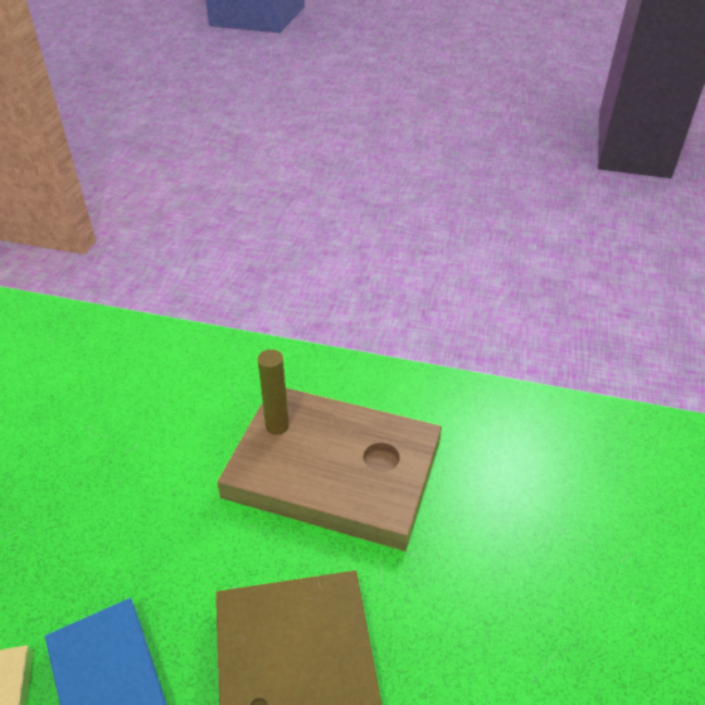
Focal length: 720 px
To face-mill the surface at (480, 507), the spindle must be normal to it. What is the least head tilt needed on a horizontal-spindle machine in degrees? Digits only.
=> 90
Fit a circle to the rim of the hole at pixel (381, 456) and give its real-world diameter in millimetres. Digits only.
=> 22
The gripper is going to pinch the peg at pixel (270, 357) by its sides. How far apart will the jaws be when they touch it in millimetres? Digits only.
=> 15
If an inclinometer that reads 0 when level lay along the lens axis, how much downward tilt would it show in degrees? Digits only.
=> 43
